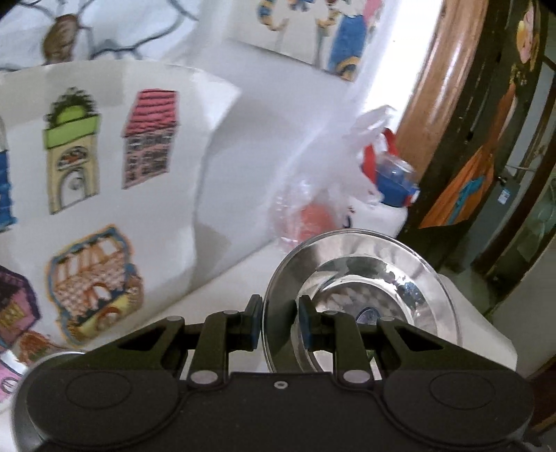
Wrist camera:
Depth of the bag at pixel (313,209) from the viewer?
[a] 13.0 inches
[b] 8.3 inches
[a]
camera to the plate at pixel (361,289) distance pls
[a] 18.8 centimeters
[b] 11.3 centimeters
[a]
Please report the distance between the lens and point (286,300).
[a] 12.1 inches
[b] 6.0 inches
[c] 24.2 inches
[b]
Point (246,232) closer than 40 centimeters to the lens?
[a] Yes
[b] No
[a]
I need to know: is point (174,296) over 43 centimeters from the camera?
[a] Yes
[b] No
[b]
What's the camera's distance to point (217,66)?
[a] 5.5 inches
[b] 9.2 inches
[a]
